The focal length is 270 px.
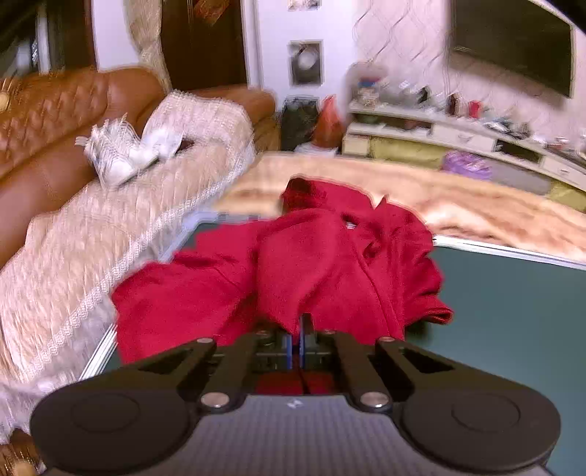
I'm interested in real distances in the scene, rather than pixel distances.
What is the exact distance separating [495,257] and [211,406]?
500 mm

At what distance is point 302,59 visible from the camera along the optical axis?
1.675 m

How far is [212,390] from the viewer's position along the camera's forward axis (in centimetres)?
6.0

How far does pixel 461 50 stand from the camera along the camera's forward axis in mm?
1247

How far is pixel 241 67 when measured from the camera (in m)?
1.844

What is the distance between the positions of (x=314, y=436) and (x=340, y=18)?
2.212 m

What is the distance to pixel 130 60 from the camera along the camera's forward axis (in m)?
1.583

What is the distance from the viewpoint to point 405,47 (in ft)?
4.742

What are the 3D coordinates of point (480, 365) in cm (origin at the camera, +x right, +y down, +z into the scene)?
(22.0, 13.8, 25.1)

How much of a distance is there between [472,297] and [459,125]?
170.6cm

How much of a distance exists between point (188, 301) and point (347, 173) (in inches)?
21.75

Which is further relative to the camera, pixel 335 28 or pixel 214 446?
pixel 335 28

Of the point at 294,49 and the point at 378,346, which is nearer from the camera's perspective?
the point at 378,346

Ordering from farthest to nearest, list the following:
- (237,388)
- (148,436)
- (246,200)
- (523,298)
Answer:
(246,200) → (523,298) → (237,388) → (148,436)

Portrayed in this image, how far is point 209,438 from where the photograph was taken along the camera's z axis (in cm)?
4.2

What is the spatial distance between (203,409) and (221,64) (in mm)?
2495

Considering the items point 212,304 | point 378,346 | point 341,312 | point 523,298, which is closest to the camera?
point 378,346

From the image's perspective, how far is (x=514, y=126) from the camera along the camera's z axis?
1.487 m

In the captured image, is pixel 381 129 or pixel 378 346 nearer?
pixel 378 346

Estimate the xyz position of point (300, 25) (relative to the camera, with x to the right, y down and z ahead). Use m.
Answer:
(0.026, -1.669, 1.503)

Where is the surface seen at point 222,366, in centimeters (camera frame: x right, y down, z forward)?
(-2.2, 3.5, 7.4)

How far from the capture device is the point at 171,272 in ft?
0.877

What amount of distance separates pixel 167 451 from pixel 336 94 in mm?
2119
